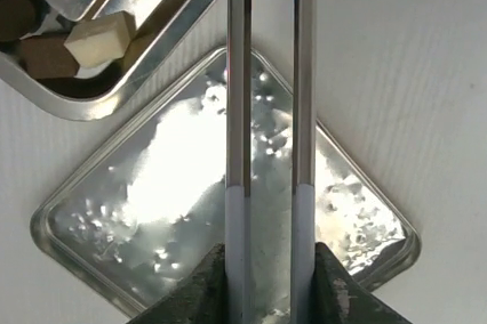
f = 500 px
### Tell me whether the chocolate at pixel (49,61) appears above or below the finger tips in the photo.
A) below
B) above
B) above

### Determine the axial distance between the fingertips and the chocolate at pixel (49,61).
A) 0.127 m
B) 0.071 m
A) 0.127 m

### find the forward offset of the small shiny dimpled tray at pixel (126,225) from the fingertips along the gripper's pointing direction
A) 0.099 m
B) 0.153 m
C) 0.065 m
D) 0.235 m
A) 0.099 m

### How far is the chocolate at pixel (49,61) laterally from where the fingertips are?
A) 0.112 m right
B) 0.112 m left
B) 0.112 m left

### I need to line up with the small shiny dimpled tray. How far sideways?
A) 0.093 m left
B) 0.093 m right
A) 0.093 m left

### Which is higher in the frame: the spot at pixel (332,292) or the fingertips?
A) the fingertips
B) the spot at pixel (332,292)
A) the fingertips

